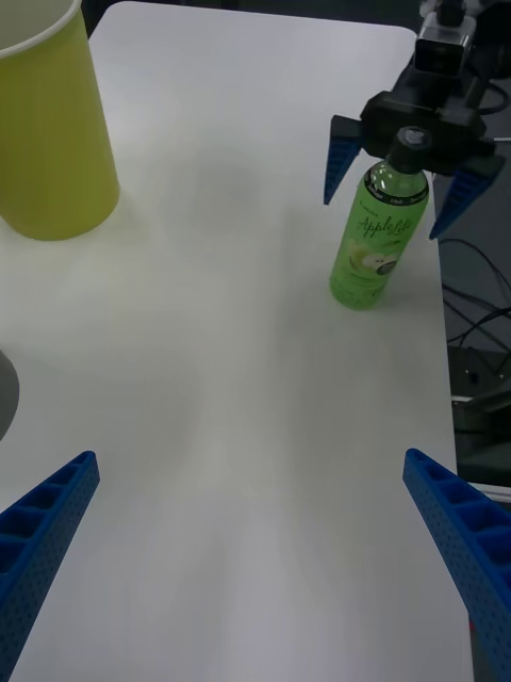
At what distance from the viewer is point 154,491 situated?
39.4 centimetres

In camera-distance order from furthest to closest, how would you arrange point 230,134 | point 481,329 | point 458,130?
point 481,329
point 230,134
point 458,130

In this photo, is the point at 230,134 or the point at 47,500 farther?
the point at 230,134

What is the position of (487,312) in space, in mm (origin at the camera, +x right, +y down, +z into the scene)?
(790, -103, 1409)

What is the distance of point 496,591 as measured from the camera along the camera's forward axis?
0.309 ft

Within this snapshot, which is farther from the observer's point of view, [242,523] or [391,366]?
[391,366]

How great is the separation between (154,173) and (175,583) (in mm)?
506

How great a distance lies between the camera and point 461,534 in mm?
112

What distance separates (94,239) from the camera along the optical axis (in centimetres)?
53.4

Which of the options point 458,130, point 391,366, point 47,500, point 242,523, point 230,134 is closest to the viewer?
point 47,500

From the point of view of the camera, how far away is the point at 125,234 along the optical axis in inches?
21.10

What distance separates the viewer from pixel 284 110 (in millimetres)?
646

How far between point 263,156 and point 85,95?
0.866 ft

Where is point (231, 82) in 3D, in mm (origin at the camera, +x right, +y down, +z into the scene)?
(-37, -426, 679)

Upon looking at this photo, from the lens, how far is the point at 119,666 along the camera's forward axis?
13.12 inches

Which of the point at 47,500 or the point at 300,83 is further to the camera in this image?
the point at 300,83

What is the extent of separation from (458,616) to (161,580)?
9.87 inches

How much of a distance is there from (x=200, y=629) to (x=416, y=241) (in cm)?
47.7

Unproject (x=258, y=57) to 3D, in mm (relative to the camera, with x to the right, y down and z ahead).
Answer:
(7, -489, 709)

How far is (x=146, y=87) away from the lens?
67.1cm

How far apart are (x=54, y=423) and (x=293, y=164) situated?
45.6 cm

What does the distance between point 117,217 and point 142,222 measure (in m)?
0.03

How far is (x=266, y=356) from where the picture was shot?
45.6 cm
